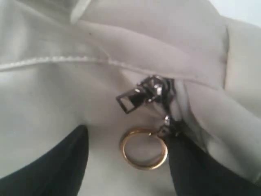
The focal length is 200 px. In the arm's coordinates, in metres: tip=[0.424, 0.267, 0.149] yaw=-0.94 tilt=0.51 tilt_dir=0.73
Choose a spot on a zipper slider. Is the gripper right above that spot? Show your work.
Zipper slider: pixel (147, 95)
Going straight down, the gripper lands at: (128, 143)
Gap right in the picture ≈ 0.010 m
Gap up in the picture ≈ 0.025 m
Picture right, in the arm's axes = (cos(yaw), sin(yaw)) = (cos(-0.94), sin(-0.94)) = (0.590, -0.808)
Picture up, in the arm's axes = (-sin(yaw), cos(yaw)) = (0.808, 0.590)
Move = gap right × picture right + gap up × picture up = 0.010 × (0.590, -0.808) + 0.025 × (0.808, 0.590) = (0.026, 0.007) m
Target = tip + move = (0.424, 0.267) + (0.026, 0.007) = (0.450, 0.274) m
Length of the move = √(0.026² + 0.007²) = 0.027 m
Lined up (within 0.02 m)? 0.027 ≥ 0.02, so no
